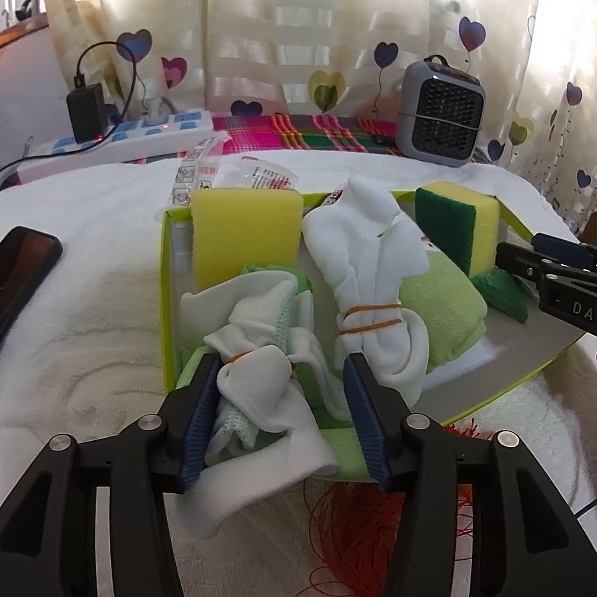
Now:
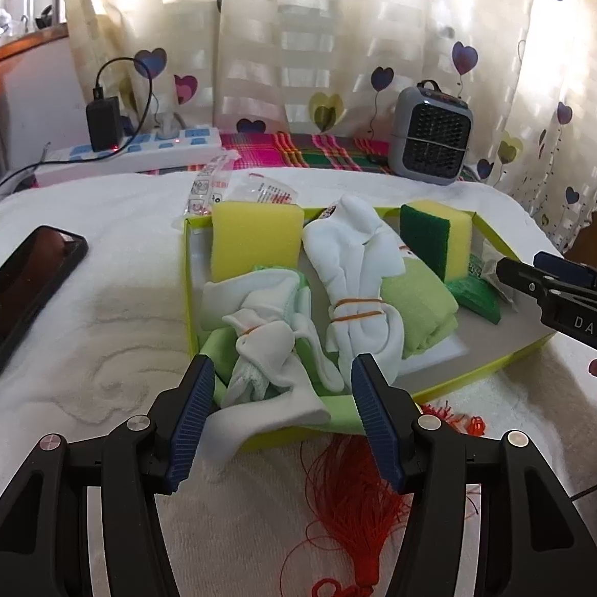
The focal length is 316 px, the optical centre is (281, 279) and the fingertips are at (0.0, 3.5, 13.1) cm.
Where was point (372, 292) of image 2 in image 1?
[391, 295]
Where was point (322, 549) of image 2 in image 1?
[329, 595]
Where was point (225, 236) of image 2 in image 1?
[209, 231]
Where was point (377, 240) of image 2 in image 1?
[396, 231]
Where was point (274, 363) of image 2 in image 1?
[265, 403]
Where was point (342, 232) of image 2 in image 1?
[351, 222]
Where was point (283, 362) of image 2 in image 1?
[279, 397]
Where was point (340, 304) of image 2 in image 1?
[351, 312]
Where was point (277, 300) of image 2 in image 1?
[270, 314]
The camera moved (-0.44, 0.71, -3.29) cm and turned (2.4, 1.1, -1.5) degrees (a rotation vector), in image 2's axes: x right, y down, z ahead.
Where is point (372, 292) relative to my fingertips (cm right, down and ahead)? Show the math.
Match in image 1: (391, 295)
Lens distortion: small
Corrected for the turn = (391, 295) rotated by (-2.4, -1.1, 1.5) degrees = (384, 311)
Disparity in y = 311 − 292 = 19 px
Pixels from centre = 311 − 279 = 32 px
Depth = (focal length × move down − pixels from centre × move ahead) ÷ disparity = (316 × 0.71 − 32 × (-3.29)) ÷ 19 = (224.36 − (-105.28)) ÷ 19 = 329.64 ÷ 19 = 17.3 cm
Right of the camera ≈ 5.2 cm
Down from the camera ≈ 0.7 cm
From the fingertips = (right, down, depth) − fingertips = (5.2, 0.7, 17.3) − (0.0, 3.5, 13.1) = (5.2, -2.8, 4.2) cm
Between the fingers? no
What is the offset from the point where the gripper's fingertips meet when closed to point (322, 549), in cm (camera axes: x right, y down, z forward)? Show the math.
Match in image 1: (329, 595)
Lens distortion: too large to triangulate
Depth ≈ 10.8 cm
Right of the camera ≈ 2.0 cm
Down from the camera ≈ 12.8 cm
From the fingertips = (right, down, depth) − fingertips = (2.0, 12.8, 10.8) − (0.0, 3.5, 13.1) = (2.0, 9.3, -2.3) cm
Between the fingers? no
